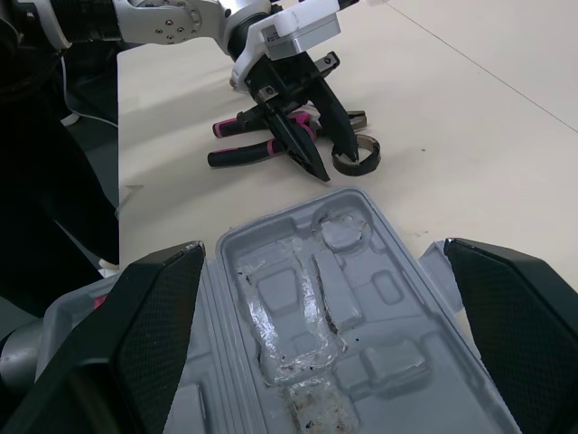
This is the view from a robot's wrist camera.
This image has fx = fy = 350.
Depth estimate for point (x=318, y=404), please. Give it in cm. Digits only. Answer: 19.1
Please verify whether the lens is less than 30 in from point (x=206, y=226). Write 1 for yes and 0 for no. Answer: 1
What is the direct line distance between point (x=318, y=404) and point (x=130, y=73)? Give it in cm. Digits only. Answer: 52.0
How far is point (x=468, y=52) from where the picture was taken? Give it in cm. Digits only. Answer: 39.7
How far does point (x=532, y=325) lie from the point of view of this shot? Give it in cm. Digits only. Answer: 6.6
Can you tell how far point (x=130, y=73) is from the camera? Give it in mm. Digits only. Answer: 521
